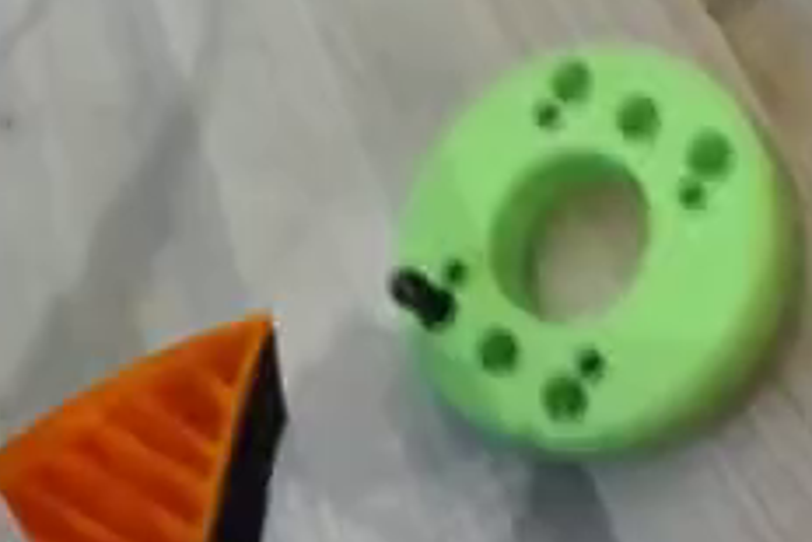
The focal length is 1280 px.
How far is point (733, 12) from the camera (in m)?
0.290
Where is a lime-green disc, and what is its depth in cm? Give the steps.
Location: (586, 382)
Opposite edges: (596, 50), (596, 452)
Size in the image = 452 - 50 = 402 px
True size ≈ 8.8 cm
Distance = focal length · true size / size in the image = 1280 · 8.8 / 402 = 28.0 cm
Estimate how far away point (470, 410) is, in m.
0.270
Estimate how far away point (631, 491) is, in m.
0.270
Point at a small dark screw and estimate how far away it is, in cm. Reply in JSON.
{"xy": [414, 291], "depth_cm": 27.3}
